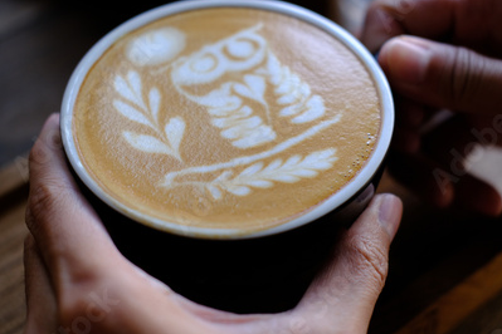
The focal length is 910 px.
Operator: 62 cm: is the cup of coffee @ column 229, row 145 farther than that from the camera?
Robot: no
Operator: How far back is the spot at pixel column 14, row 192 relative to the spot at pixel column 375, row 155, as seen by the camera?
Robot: about 6 cm
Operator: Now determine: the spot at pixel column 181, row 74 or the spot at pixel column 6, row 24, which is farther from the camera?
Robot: the spot at pixel column 6, row 24
